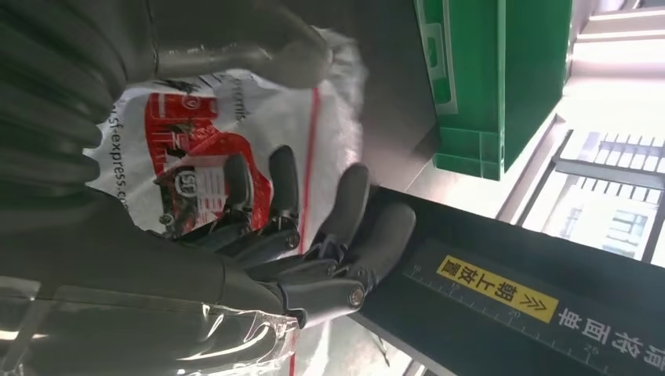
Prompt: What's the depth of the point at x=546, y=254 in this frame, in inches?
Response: 10.6 inches from the camera.

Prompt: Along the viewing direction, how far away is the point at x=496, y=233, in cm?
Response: 29.8 centimeters.

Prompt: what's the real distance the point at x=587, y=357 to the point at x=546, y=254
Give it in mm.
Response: The distance is about 80 millimeters.

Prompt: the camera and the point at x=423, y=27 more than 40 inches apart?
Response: No.

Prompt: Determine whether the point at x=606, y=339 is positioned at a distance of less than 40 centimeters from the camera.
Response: Yes.

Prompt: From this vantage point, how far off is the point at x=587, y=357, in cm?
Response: Around 21.2 centimeters.

